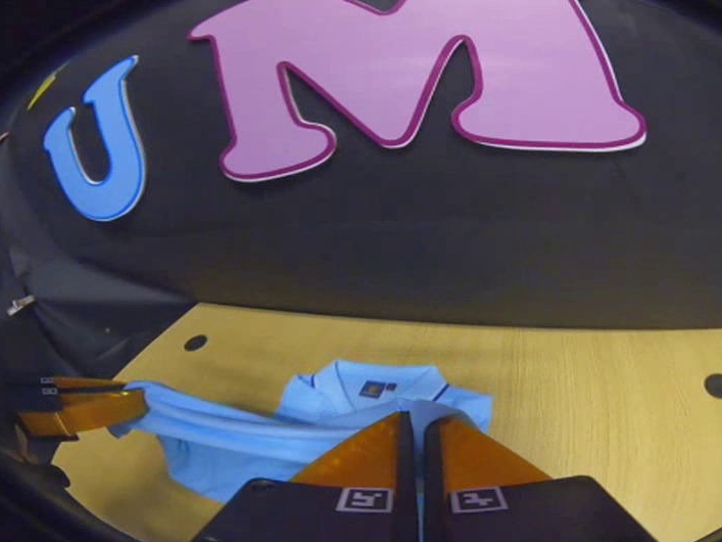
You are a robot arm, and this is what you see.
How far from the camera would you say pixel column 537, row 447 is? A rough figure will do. 10 inches.
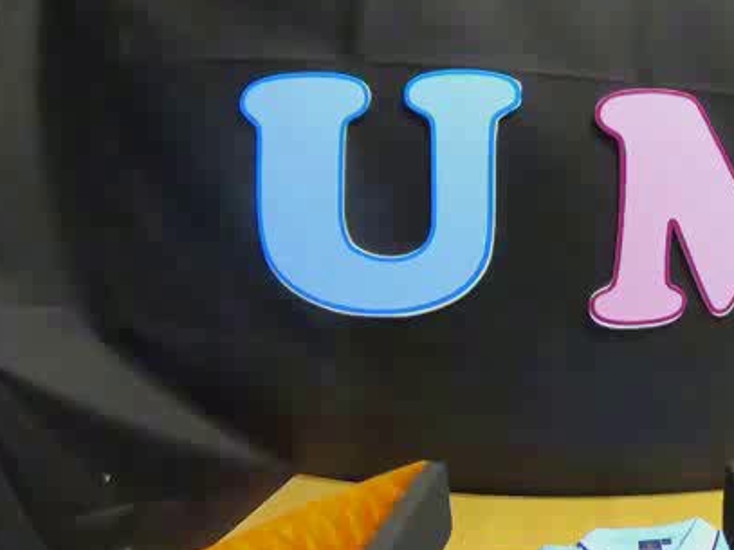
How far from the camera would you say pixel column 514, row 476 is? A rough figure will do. 29 inches.
